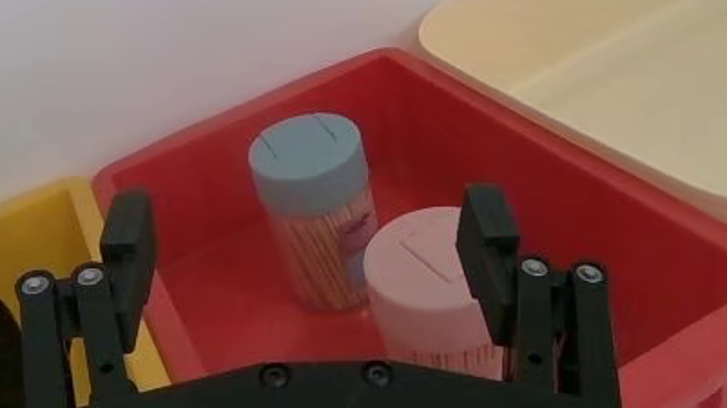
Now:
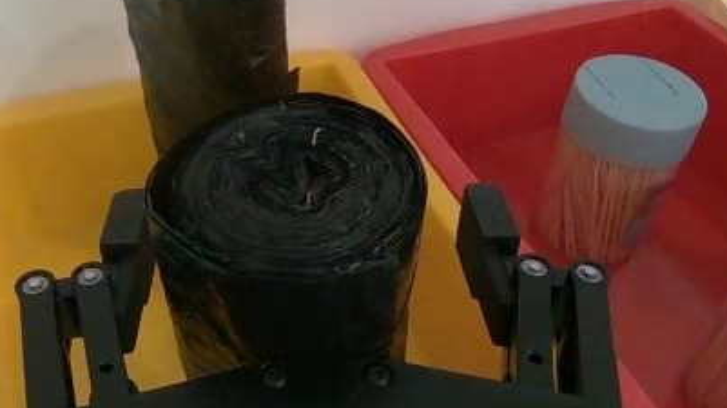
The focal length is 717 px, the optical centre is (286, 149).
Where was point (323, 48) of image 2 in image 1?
[51, 178]
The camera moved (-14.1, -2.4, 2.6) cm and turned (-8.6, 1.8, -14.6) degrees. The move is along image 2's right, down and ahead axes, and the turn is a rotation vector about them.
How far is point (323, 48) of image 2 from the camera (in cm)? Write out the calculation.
Same point in image 1: (51, 178)
Lens distortion: small
Corrected for the turn = (51, 178) rotated by (8.6, -1.8, 14.6) degrees = (37, 6)
Parallax in x = 37 - 323 = -286 px
Pixels from centre = 37 - 286 = -249 px
Depth = (focal length * move right - pixels from centre * move ahead) / parallax = (717 * (-14.1) - (-249) * 2.6) / (-286) = (-10109.7 - (-647.4)) / (-286) = -9462.3 / (-286) = 33.1 cm
